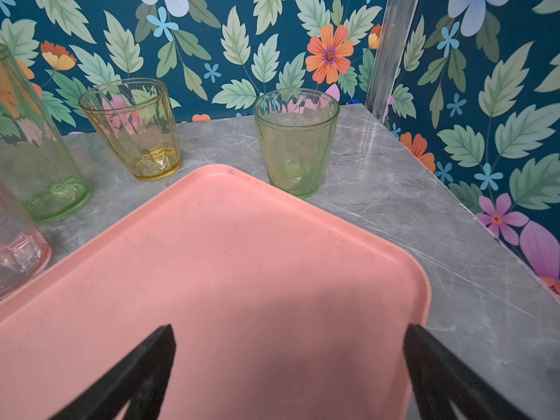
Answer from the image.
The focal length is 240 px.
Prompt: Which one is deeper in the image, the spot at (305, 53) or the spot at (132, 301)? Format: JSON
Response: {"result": "spot at (305, 53)"}

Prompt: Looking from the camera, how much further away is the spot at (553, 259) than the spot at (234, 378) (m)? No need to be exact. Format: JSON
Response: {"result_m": 0.08}

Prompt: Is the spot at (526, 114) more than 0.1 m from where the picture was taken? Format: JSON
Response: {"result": true}

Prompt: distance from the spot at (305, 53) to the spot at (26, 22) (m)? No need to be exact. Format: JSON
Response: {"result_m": 0.39}

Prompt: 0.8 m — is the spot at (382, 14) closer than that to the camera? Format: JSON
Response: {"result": true}

